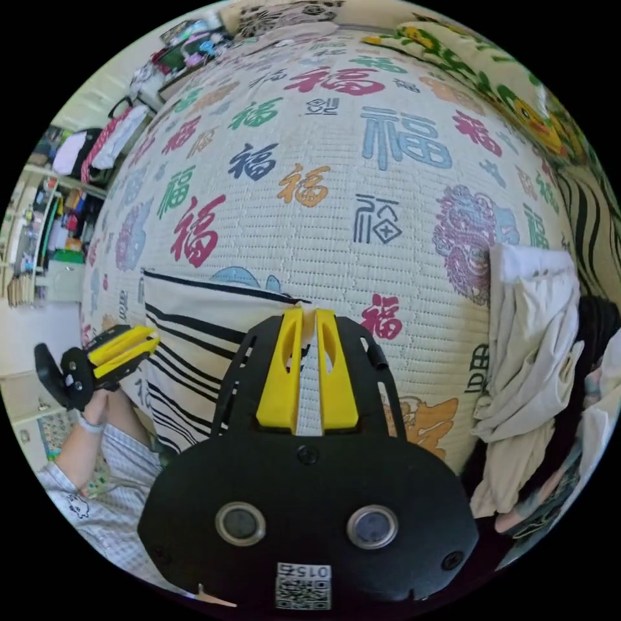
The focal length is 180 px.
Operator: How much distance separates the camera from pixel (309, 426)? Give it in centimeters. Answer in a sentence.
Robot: Pixel (309, 426) has a depth from the camera of 18.7 centimeters.
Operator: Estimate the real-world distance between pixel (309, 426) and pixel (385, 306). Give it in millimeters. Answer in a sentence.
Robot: The vector from pixel (309, 426) to pixel (385, 306) has a length of 158 millimeters.
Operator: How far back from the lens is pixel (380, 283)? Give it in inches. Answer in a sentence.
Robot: Along the camera's viewing axis, pixel (380, 283) is 6.6 inches out.
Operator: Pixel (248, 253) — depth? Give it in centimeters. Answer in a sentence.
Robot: In camera coordinates, pixel (248, 253) has a depth of 19.1 centimeters.
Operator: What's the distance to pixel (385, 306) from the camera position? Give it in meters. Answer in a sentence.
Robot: The z-distance from the camera to pixel (385, 306) is 0.168 meters.
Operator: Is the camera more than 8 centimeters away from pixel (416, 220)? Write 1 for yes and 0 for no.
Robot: 1
